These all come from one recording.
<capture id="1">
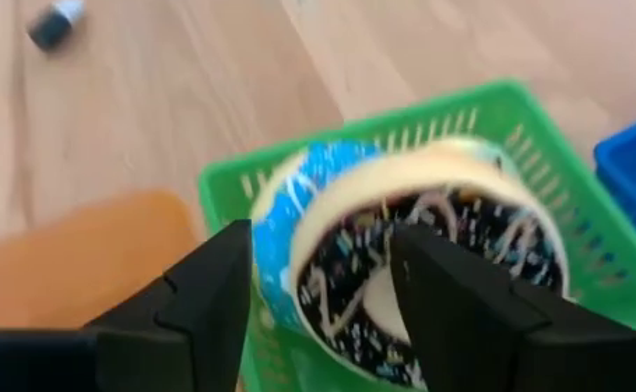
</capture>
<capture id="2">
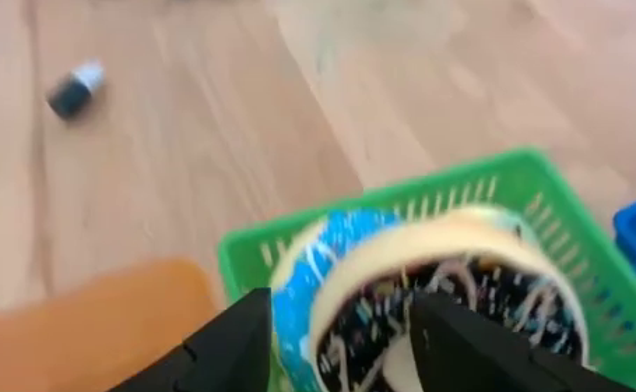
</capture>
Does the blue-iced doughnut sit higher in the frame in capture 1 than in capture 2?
Yes.
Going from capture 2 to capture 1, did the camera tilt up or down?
Down.
